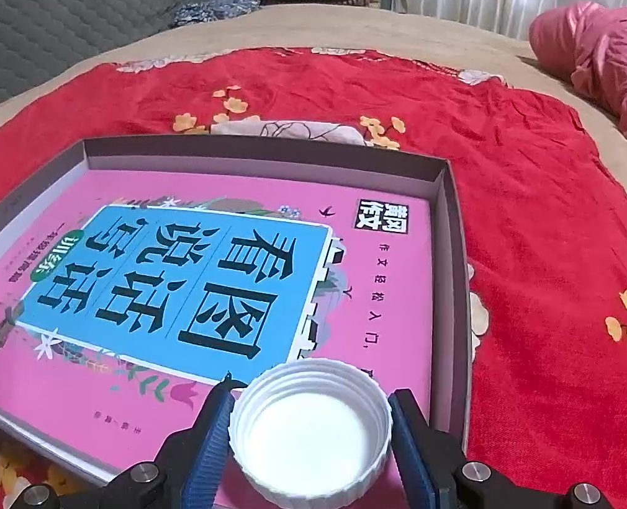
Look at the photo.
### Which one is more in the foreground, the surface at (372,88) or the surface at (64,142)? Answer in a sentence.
The nearer one is the surface at (64,142).

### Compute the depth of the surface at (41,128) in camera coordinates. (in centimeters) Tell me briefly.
Around 39.5 centimeters.

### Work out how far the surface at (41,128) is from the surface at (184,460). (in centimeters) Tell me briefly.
Estimated: 51.1 centimeters.

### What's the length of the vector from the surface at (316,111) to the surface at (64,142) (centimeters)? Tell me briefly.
27.6 centimeters

